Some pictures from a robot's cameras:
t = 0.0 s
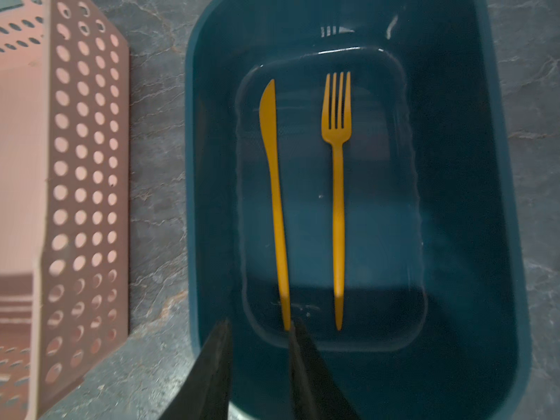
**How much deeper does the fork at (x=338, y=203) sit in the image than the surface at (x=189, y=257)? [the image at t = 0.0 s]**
2.1 inches

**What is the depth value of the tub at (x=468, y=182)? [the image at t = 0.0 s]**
5.5 inches

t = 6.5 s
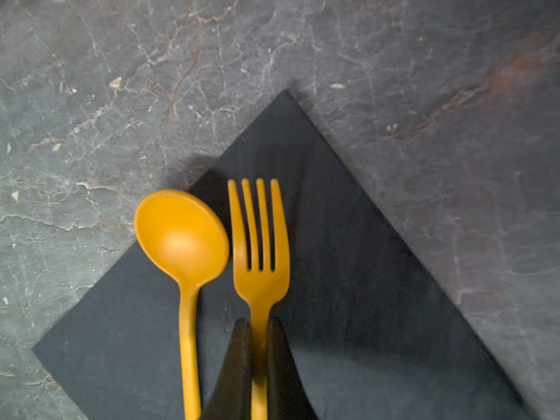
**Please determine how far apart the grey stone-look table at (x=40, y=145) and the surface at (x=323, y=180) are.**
5.7 inches

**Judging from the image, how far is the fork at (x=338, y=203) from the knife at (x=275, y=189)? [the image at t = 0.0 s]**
2.0 inches

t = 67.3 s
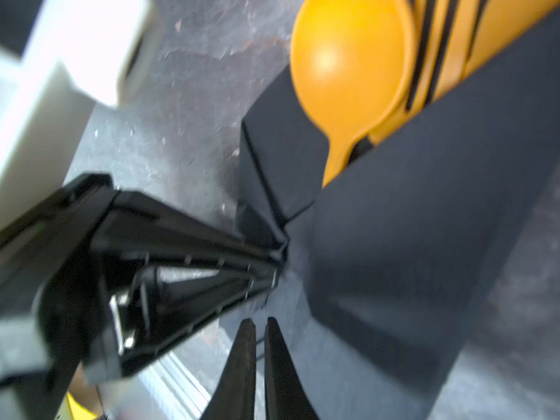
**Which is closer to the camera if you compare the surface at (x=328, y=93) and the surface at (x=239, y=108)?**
the surface at (x=328, y=93)

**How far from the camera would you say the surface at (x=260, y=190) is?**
4.7 inches

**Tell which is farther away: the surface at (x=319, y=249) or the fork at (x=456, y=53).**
the surface at (x=319, y=249)

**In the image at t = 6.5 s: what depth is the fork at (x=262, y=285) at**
3.7 inches

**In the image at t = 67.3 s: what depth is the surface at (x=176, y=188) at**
6.6 inches

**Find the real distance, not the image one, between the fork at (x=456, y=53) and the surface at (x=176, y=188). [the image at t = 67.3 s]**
6.4 inches

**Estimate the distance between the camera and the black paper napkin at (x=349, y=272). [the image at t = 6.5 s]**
3.9 inches

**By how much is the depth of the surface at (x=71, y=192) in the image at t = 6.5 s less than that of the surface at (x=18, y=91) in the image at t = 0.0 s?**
4.4 inches

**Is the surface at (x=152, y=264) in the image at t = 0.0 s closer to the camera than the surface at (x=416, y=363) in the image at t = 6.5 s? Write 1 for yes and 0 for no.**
0

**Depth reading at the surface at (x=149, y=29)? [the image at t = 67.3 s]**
2.6 inches

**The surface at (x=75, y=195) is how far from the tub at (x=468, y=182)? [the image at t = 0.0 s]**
9.7 inches

